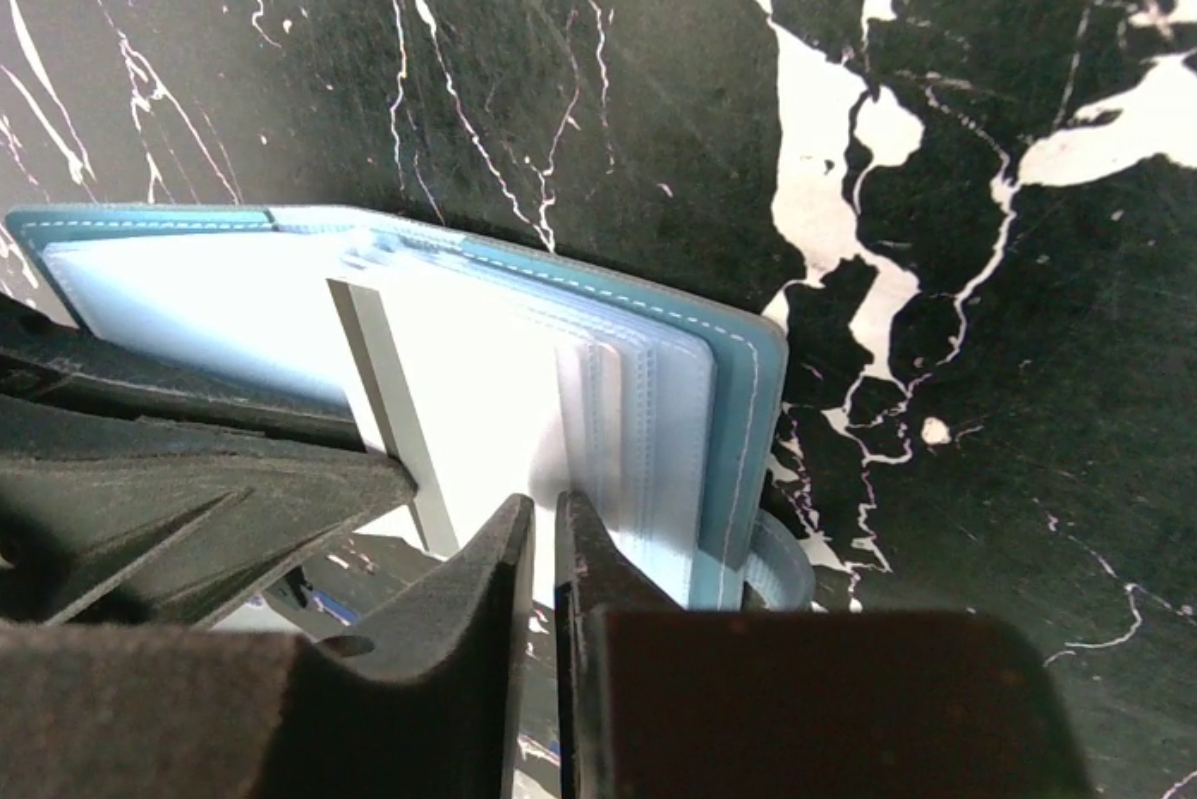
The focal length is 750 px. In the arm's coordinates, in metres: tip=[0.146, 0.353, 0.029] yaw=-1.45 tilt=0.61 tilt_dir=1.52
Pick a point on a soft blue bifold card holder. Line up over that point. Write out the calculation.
Soft blue bifold card holder: at (217, 304)
Spot straight below the gripper: (557, 490)
Gap right in the image ≈ -0.070 m
Gap up in the image ≈ 0.029 m
Image right, in the arm's axes = (cos(yaw), sin(yaw)) = (cos(-1.45), sin(-1.45)) = (0.121, -0.993)
Image up, in the arm's axes = (-sin(yaw), cos(yaw)) = (0.993, 0.121)
Move = gap right · image right + gap up · image up = -0.070 · (0.121, -0.993) + 0.029 · (0.993, 0.121) = (0.020, 0.073) m
Target = tip + move = (0.146, 0.353) + (0.020, 0.073) = (0.166, 0.426) m
Length of the move = √(0.020² + 0.073²) = 0.076 m
Lined up to begin with (within 0.02 m)? 0.076 ≥ 0.02, so no
